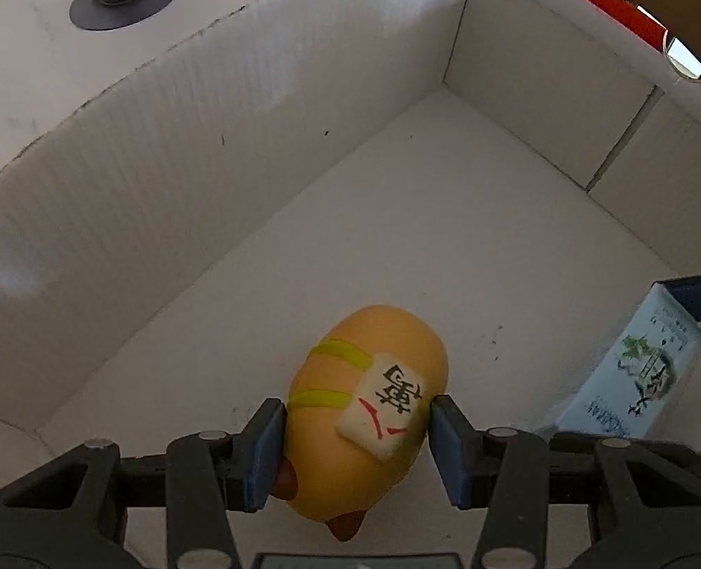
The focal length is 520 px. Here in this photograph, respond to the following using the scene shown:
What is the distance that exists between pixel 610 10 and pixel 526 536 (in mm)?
190

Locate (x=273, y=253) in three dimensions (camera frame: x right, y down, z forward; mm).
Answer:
(-33, -14, 222)

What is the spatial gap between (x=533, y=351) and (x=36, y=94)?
31.1 cm

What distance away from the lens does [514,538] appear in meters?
0.06

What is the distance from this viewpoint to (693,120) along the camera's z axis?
6.53 inches

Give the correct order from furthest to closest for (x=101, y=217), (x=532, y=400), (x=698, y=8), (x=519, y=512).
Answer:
(x=698, y=8)
(x=532, y=400)
(x=101, y=217)
(x=519, y=512)

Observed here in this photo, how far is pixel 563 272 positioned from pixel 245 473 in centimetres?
18.5

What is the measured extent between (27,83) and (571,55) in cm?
30.8

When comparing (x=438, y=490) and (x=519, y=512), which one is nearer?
(x=519, y=512)

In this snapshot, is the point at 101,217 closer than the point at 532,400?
Yes

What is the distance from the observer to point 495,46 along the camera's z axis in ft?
0.72

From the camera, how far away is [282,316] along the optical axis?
0.690 feet

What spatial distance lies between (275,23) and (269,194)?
82 millimetres

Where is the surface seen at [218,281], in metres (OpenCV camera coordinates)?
(-0.056, -0.002, 0.214)

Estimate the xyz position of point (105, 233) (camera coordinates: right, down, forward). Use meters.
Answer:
(-0.081, -0.017, 0.156)

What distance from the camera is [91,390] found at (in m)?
0.19

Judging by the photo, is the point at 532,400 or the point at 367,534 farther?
the point at 532,400

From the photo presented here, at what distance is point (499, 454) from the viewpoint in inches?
3.85

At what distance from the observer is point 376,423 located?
13.2 cm

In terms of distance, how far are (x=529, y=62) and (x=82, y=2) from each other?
1.001 feet

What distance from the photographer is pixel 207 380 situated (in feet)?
0.64

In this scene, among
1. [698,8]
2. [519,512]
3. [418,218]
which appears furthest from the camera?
[698,8]

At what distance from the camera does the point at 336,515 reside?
136 millimetres
